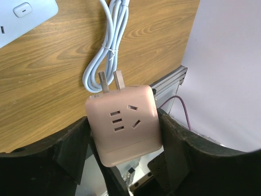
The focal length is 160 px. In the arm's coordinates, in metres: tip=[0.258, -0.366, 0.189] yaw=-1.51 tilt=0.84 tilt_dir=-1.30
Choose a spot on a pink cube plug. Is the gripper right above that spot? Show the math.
Pink cube plug: at (122, 124)
Going straight down, the gripper lands at: (125, 117)
Error right in the picture ≈ -0.014 m
Error up in the picture ≈ 0.013 m, ignoring height (the point only appears below the landing spot because of the viewpoint)
Picture right, in the arm's axes = (cos(yaw), sin(yaw)) = (cos(-1.51), sin(-1.51)) = (0.061, -0.998)
Picture up, in the arm's axes = (-sin(yaw), cos(yaw)) = (0.998, 0.061)
Move = error right · picture right + error up · picture up = -0.014 · (0.061, -0.998) + 0.013 · (0.998, 0.061) = (0.012, 0.015) m
Goal = tip + move = (0.258, -0.366) + (0.012, 0.015) = (0.270, -0.351) m
Length of the move = √(0.012² + 0.015²) = 0.019 m
Lined up (within 0.02 m)? 0.019 < 0.02, so yes
